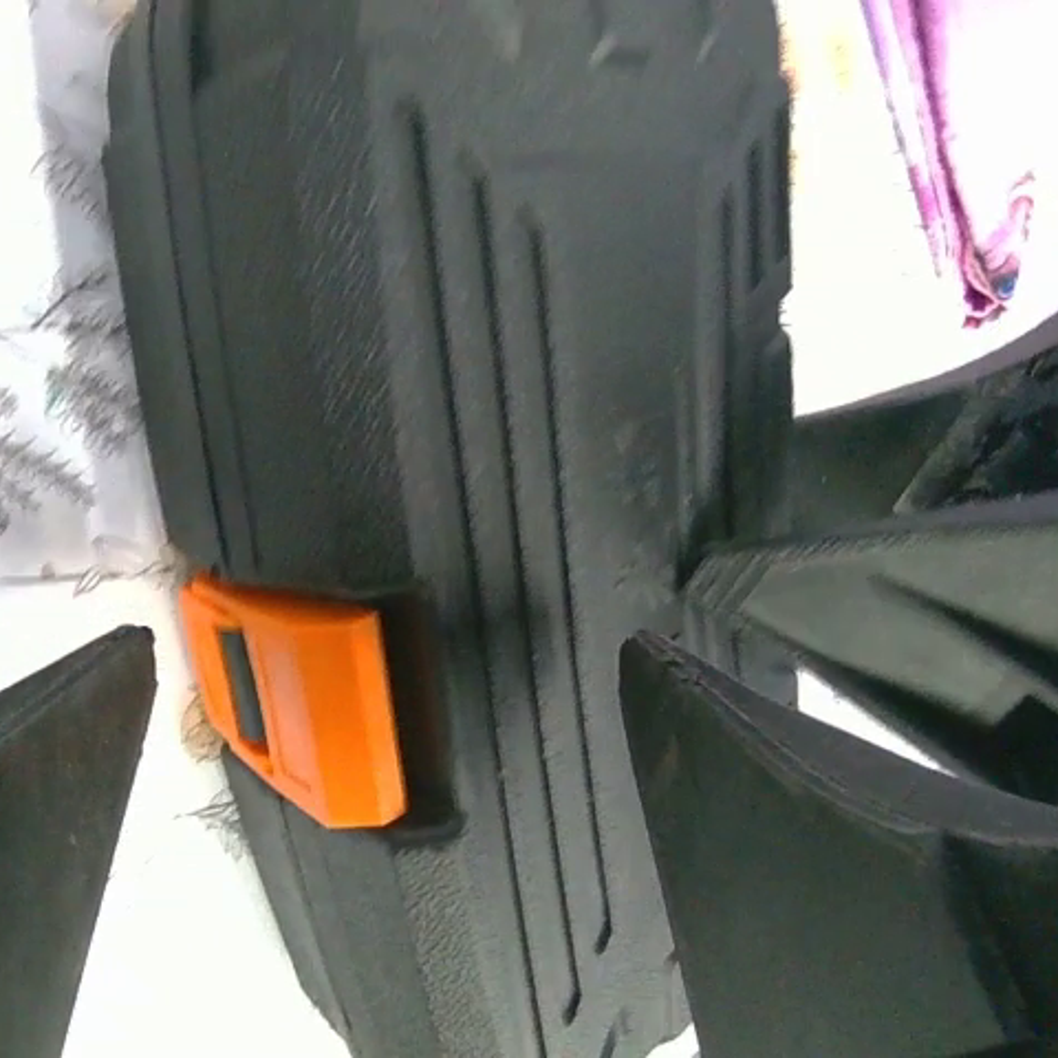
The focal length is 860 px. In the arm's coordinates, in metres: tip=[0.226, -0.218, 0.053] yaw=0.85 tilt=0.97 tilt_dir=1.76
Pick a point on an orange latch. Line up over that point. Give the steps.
Orange latch: pixel (294, 677)
Where the gripper would land: (382, 647)
Offset right in the picture ≈ -0.019 m
Offset up in the picture ≈ -0.001 m
Picture right, in the arm's axes = (cos(yaw), sin(yaw)) = (cos(0.85), sin(0.85)) = (0.660, 0.751)
Picture up, in the arm's axes = (-sin(yaw), cos(yaw)) = (-0.751, 0.660)
Move = offset right × picture right + offset up × picture up = -0.019 × (0.660, 0.751) + (-0.001) × (-0.751, 0.660) = (-0.012, -0.015) m
New position = tip + move = (0.226, -0.218) + (-0.012, -0.015) = (0.214, -0.233) m
Length of the move = √((-0.012)² + (-0.015)²) = 0.019 m
Lined up to begin with (within 0.02 m)? 0.019 < 0.02, so yes
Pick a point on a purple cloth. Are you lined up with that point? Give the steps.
Purple cloth: pixel (988, 78)
Where the gripper would land: (382, 647)
Offset right in the picture ≈ 0.384 m
Offset up in the picture ≈ 0.190 m
Picture right, in the arm's axes = (cos(yaw), sin(yaw)) = (cos(0.85), sin(0.85)) = (0.660, 0.751)
Picture up, in the arm's axes = (-sin(yaw), cos(yaw)) = (-0.751, 0.660)
Move = offset right × picture right + offset up × picture up = 0.384 × (0.660, 0.751) + 0.190 × (-0.751, 0.660) = (0.111, 0.414) m
New position = tip + move = (0.226, -0.218) + (0.111, 0.414) = (0.337, 0.196) m
Length of the move = √(0.111² + 0.414²) = 0.429 m
Lined up (within 0.02 m)? 0.429 ≥ 0.02, so no
